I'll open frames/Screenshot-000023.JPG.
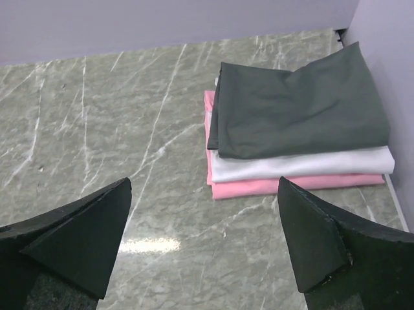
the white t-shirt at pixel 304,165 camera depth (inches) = 15
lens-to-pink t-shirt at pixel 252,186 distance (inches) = 16
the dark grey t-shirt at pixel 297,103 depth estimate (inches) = 16
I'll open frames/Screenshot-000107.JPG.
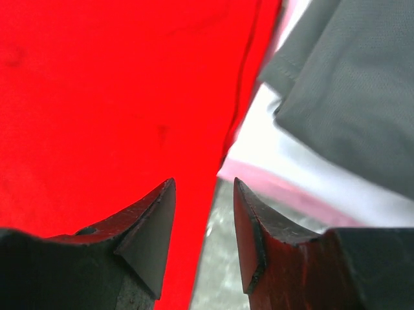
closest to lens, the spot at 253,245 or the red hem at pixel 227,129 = spot at 253,245
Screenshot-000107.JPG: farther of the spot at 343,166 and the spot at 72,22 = spot at 72,22
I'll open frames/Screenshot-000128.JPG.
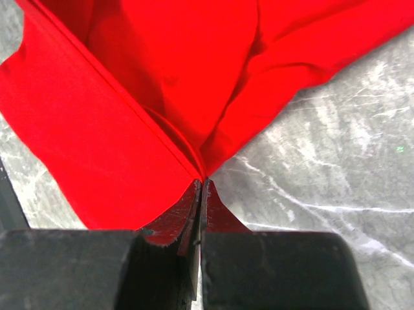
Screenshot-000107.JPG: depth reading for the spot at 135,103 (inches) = 8
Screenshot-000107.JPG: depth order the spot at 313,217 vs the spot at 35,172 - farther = spot at 35,172
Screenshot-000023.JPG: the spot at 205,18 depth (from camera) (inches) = 21
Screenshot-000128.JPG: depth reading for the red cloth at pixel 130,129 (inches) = 9
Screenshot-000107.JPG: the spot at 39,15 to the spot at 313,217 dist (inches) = 11
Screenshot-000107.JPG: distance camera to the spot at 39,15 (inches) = 8
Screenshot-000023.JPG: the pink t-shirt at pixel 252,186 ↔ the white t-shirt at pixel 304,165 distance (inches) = 3
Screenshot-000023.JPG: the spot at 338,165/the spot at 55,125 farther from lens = spot at 55,125
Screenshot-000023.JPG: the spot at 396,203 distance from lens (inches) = 15
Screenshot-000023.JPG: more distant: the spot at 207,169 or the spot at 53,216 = spot at 207,169
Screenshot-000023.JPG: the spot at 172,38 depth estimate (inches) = 22
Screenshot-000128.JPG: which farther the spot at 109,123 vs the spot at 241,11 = spot at 109,123
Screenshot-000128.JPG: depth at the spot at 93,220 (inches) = 11
